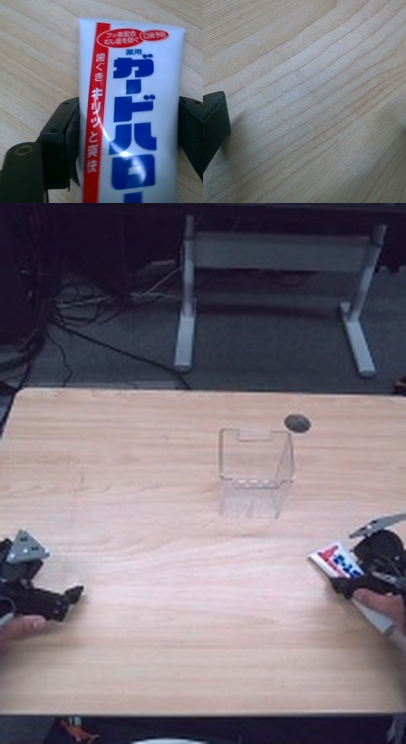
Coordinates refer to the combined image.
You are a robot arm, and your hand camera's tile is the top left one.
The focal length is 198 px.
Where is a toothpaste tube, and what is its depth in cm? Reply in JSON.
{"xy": [130, 102], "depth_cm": 8.2}
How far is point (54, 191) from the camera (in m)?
0.09
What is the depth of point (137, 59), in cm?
8.6
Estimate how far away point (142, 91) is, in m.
0.08
